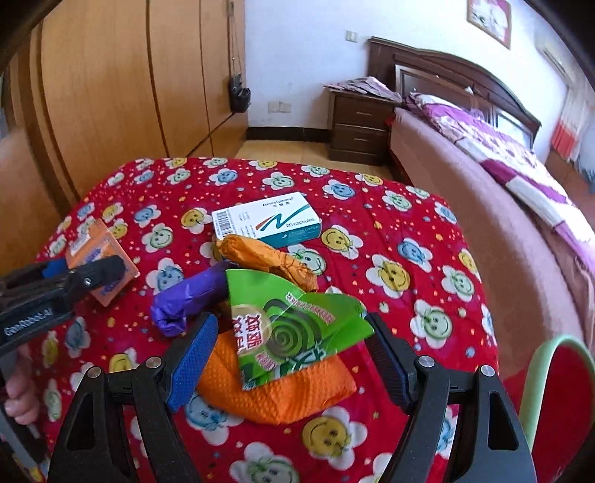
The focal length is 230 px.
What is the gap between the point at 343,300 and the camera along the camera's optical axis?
103 mm

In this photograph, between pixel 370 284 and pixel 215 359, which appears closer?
pixel 215 359

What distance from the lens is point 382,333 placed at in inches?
3.46

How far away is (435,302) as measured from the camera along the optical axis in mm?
158

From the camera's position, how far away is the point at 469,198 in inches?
23.98

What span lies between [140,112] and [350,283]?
69.7 centimetres

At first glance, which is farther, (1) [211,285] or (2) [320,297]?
(1) [211,285]

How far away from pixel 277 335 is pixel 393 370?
5.8 cm

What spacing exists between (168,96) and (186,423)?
867 mm

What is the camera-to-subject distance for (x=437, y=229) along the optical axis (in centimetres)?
22.0

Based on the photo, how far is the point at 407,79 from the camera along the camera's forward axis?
3.728 ft

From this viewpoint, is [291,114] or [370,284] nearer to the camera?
[370,284]

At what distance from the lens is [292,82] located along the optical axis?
4.464 ft

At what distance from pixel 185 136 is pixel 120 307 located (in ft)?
2.740

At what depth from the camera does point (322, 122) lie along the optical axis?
1588 mm

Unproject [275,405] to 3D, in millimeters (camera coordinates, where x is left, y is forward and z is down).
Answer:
(8, 88, 69)

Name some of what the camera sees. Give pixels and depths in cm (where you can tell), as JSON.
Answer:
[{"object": "purple wrapper", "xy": [187, 297], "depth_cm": 13.2}, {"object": "orange mesh bag", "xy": [279, 394]}, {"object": "green wrapper", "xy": [293, 327], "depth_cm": 10.7}, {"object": "bin", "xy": [550, 371]}, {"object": "white medicine carton", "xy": [268, 222], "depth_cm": 19.0}, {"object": "twisted orange wrapper", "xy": [268, 258], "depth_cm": 13.0}]

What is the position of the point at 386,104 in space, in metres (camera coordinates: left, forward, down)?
(-0.607, 1.156, -0.967)
